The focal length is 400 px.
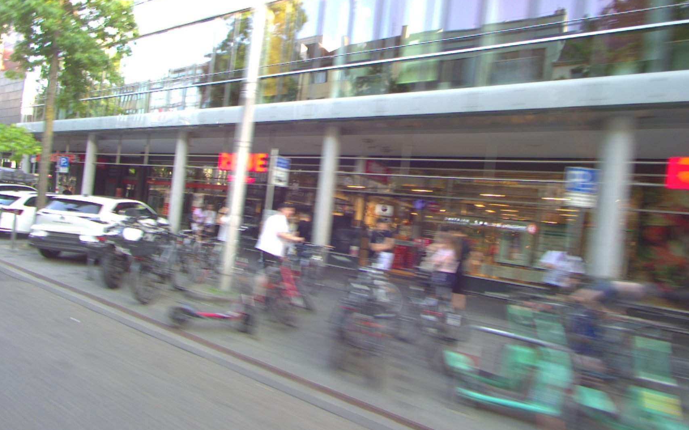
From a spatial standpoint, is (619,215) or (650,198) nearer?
(619,215)

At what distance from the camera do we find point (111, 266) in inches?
287

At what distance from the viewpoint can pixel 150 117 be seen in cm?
1444

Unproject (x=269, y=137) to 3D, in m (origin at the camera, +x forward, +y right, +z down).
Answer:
(12.76, -2.38, -2.38)

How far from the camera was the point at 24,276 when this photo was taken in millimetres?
7528

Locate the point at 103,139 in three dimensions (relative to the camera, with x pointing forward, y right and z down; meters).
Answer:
(18.02, -10.88, -3.29)

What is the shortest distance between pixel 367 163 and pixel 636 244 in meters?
6.89

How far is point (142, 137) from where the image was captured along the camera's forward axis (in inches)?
643

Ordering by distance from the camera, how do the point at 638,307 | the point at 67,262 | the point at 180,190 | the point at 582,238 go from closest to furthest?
the point at 638,307 < the point at 67,262 < the point at 582,238 < the point at 180,190

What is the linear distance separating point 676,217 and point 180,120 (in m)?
14.2

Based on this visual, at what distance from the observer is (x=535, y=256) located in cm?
1201

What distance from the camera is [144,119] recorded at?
48.1ft

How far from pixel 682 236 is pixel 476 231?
4.59 metres

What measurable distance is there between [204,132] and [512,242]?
408 inches

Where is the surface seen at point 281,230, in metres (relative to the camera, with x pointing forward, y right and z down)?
(7.26, -1.15, 0.28)

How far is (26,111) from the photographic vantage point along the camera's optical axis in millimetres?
20544

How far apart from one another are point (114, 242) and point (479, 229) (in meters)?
9.24

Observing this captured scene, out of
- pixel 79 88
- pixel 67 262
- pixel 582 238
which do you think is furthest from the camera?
pixel 79 88

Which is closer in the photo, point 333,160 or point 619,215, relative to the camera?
point 619,215

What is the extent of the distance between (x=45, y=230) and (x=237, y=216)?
15.8 feet

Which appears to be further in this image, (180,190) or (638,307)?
(180,190)

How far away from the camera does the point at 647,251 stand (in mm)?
9583

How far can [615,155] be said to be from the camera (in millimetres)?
7455
